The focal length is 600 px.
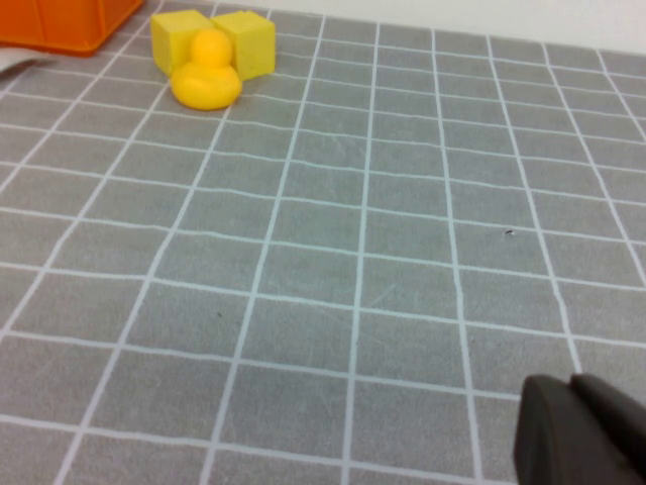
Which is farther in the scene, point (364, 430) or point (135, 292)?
point (135, 292)

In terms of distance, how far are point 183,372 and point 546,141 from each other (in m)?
0.31

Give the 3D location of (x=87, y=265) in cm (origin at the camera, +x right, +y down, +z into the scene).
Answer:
(-11.1, 0.3, 29.5)

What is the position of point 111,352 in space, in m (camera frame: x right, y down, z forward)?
(-0.087, 0.039, 0.256)

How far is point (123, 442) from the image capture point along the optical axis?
0.23 m

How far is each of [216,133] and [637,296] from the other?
266 mm

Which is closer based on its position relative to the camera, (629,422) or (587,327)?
(629,422)

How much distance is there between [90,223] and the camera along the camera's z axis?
1.045 ft

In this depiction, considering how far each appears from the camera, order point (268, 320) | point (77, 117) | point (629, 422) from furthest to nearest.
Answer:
point (77, 117)
point (268, 320)
point (629, 422)

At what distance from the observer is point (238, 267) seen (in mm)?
303

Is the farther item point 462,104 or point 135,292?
point 462,104

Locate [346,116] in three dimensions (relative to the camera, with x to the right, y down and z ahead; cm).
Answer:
(2.1, -10.2, 43.5)

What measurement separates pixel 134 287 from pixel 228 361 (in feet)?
0.21

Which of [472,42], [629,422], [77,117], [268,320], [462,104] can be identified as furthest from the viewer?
[472,42]

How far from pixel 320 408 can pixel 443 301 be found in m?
0.09

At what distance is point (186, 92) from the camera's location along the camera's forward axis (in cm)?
41.1

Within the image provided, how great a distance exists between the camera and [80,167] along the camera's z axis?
0.36m

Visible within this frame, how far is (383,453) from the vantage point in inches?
9.08

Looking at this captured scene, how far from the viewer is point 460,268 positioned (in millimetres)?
317

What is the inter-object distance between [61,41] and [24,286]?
0.24 metres

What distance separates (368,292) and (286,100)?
20.5cm

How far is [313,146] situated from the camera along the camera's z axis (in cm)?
40.0

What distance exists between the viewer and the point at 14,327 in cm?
26.2
